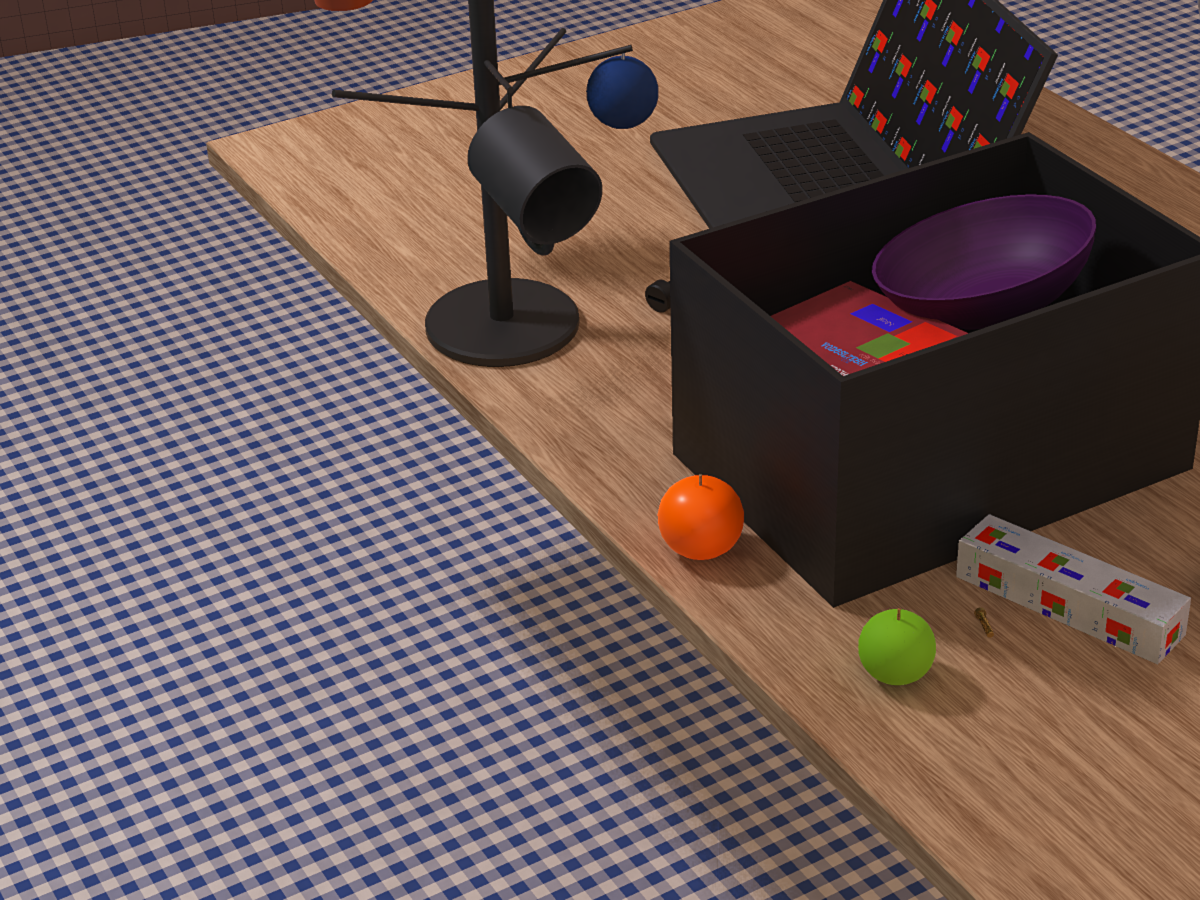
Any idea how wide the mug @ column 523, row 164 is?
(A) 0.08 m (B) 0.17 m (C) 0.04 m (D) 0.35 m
A
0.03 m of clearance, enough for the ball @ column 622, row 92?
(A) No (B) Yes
A
